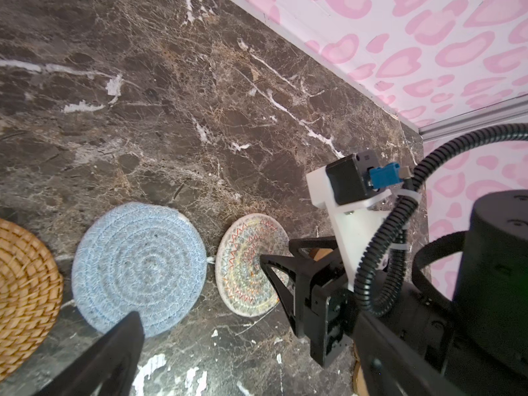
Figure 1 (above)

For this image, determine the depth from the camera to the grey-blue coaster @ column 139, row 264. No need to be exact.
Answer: 18 cm
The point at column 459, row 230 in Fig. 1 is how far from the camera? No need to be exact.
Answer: 59 cm
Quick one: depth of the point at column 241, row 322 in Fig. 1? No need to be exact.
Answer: 24 cm
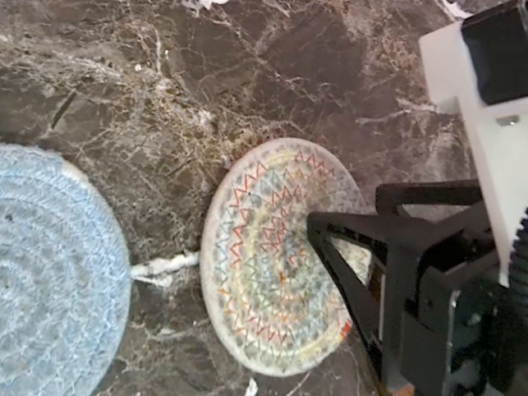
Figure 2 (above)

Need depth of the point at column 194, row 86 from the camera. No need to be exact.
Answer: 26 cm
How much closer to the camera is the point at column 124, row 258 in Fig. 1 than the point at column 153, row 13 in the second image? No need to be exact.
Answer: 7 cm
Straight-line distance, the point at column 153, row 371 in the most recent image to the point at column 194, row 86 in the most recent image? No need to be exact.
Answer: 12 cm
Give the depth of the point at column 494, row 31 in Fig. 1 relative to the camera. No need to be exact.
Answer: 37 cm
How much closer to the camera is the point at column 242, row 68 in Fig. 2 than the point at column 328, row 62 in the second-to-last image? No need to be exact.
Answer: 12 cm
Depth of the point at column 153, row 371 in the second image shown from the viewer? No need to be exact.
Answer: 25 cm
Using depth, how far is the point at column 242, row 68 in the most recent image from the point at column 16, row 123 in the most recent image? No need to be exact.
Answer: 11 cm
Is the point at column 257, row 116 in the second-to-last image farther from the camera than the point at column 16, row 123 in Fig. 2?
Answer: Yes
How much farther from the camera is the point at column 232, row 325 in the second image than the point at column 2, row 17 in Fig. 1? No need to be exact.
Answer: 12 cm
